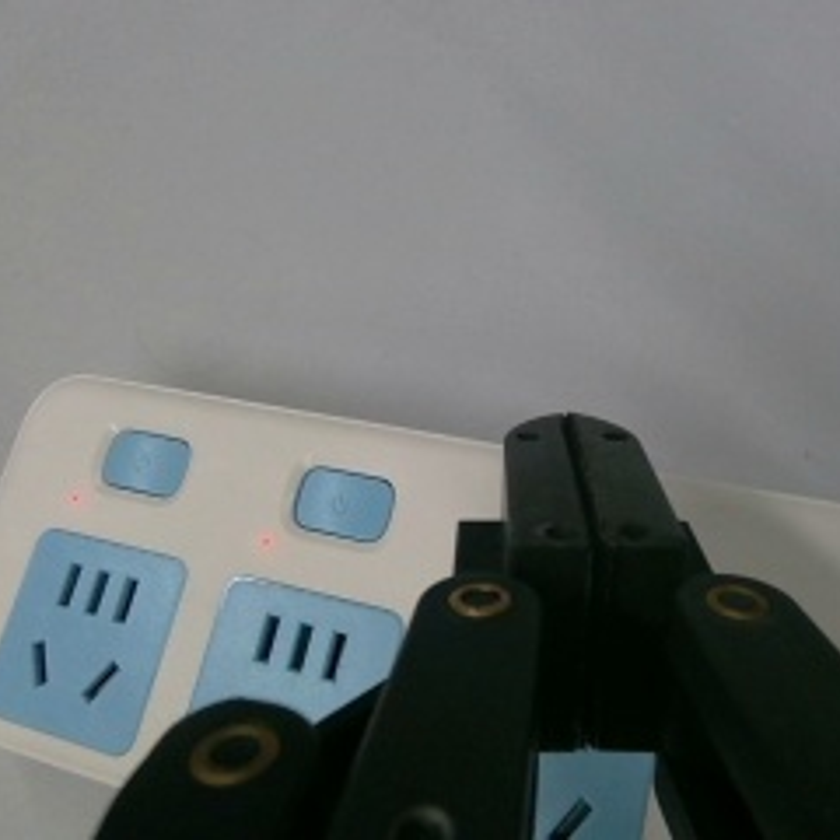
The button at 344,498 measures 1.0 cm across.
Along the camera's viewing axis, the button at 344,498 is 13.3 cm out.
